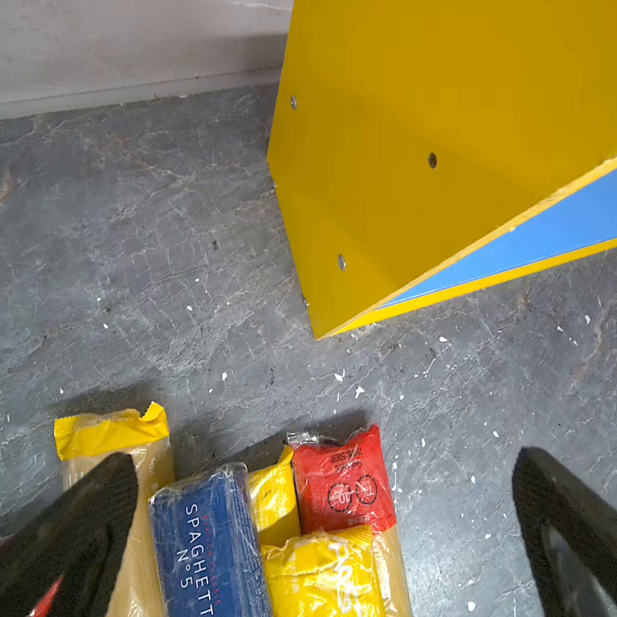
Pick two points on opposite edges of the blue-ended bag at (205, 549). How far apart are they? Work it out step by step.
Physical span ~ 7.1 cm
Edges: (157, 558), (257, 540)
Span in pixels = sqrt((257 - 157)**2 + (558 - 540)**2) = 102 px
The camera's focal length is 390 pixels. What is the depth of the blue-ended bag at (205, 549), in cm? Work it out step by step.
Distance = focal length * physical span / span in pixels = 390 * 7.1 / 102 = 27.1 cm
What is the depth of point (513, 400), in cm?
43.1
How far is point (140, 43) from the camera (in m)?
0.41
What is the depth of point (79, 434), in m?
0.30
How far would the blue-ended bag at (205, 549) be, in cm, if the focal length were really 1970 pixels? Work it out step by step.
Distance = focal length * physical span / span in pixels = 1970 * 7.1 / 102 = 137.1 cm
